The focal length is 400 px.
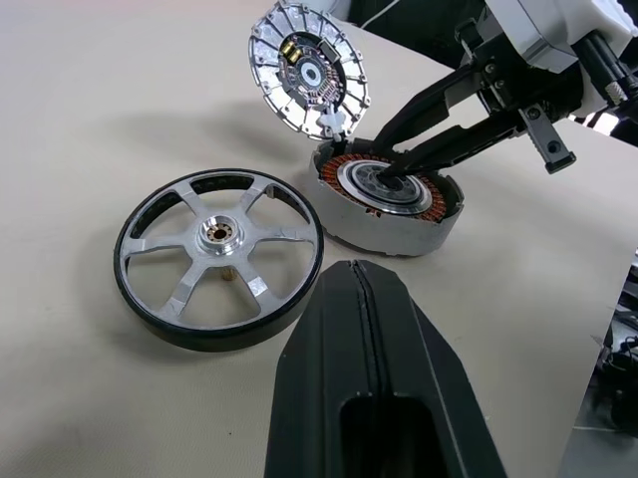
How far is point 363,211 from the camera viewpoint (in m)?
0.200

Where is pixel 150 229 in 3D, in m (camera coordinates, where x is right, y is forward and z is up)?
(-0.079, 0.180, 0.007)

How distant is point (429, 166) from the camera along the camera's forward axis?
0.221 metres

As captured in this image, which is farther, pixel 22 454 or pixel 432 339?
pixel 22 454

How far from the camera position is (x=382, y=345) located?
6.4 centimetres

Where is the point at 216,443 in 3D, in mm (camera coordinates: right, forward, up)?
(-34, 126, -65)

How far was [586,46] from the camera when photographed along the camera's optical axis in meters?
0.136

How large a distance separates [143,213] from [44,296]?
5.0 cm

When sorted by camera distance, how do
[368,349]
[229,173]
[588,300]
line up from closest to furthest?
[368,349] → [229,173] → [588,300]

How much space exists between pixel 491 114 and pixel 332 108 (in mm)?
97

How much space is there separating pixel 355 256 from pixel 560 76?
0.134 m

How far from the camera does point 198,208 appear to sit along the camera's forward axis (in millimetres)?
167

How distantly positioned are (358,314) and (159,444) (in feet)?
0.306

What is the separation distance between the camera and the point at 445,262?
237 mm

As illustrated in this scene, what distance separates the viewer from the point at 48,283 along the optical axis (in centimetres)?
15.7

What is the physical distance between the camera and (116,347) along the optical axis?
0.145 metres

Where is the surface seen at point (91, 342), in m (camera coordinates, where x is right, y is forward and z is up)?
(-0.085, 0.144, -0.036)

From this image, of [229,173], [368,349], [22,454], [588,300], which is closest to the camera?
[368,349]

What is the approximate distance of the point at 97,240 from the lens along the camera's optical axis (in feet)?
0.593

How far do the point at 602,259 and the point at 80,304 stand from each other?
326 millimetres

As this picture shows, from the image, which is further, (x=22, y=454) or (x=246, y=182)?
(x=246, y=182)

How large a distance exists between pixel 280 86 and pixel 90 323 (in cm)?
16.1

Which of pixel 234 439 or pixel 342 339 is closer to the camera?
pixel 342 339
